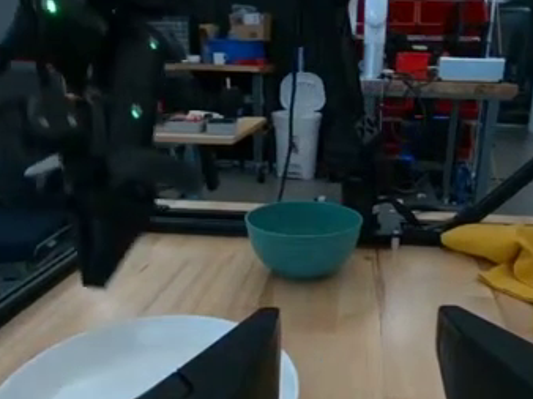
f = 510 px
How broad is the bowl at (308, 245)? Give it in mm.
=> Around 132 mm across.
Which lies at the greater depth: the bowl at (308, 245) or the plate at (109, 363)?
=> The bowl is the more distant one.
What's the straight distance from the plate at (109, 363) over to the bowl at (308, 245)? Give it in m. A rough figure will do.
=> They're about 0.26 m apart.
